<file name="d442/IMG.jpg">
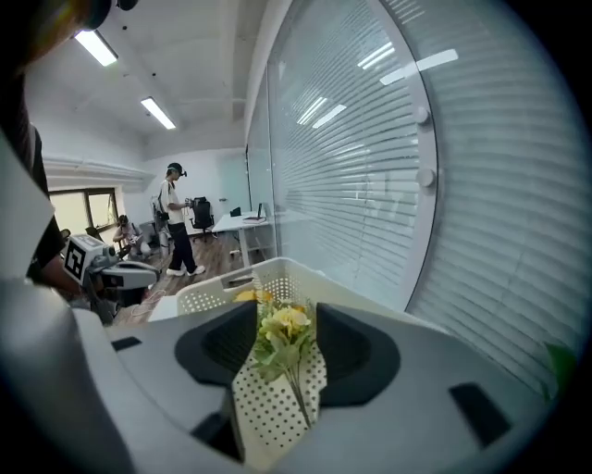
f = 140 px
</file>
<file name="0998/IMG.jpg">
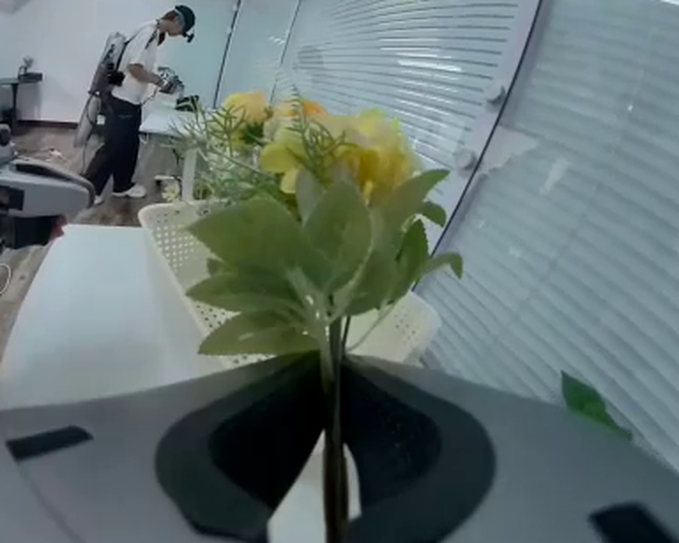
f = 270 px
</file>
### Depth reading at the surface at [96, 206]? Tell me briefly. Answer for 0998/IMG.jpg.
1.59 meters, roughly.

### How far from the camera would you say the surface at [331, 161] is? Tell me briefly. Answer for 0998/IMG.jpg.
It's 0.11 meters away.

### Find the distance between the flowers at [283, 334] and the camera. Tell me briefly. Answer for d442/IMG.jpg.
Roughly 0.21 meters.

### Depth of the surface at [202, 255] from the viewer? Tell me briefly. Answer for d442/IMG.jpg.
It's about 2.49 meters away.

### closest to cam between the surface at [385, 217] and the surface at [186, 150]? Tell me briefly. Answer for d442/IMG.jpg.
The surface at [385, 217], it seems.

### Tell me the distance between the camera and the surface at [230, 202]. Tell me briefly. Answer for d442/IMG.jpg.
3.64 meters from the camera.

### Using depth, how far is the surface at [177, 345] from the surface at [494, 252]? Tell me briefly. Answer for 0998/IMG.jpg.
Somewhere around 0.45 meters.

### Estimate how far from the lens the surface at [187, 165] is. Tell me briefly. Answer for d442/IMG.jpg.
That's 3.02 meters.

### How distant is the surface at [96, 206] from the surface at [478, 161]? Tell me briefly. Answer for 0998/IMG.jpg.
~2.43 meters

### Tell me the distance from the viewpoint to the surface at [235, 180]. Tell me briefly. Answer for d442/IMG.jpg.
The depth is 3.54 meters.

